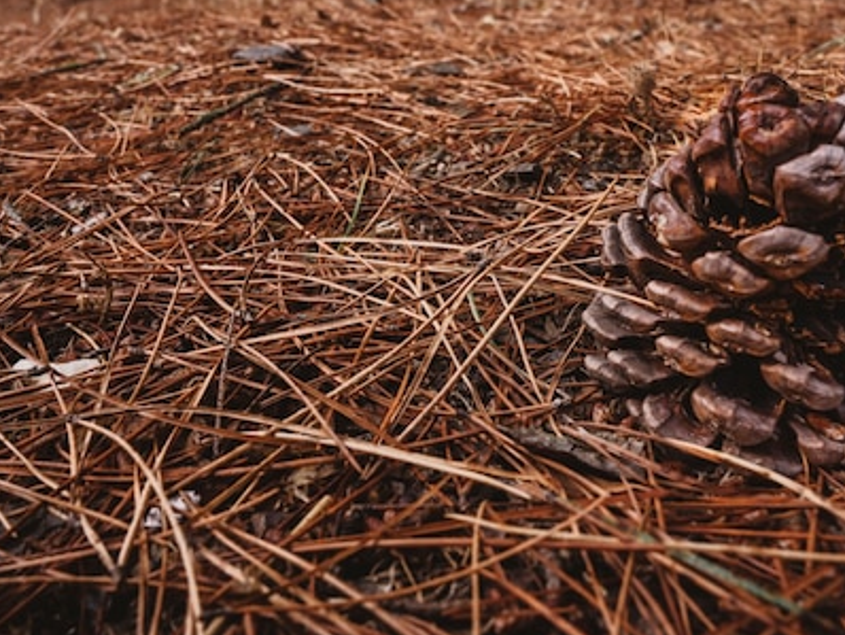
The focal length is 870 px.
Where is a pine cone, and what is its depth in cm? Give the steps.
Location: (773, 283)
Edges: (710, 444), (841, 96)
Span in the image = √((841 − 710)² + (444 − 96)²) = 372 px
Physical span ≈ 11.3 cm
Depth = focal length × physical span / span in the image = 870 × 11.3 / 372 = 26.4 cm
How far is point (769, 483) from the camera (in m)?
0.26
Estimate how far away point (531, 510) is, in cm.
26.0
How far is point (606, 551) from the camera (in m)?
0.24
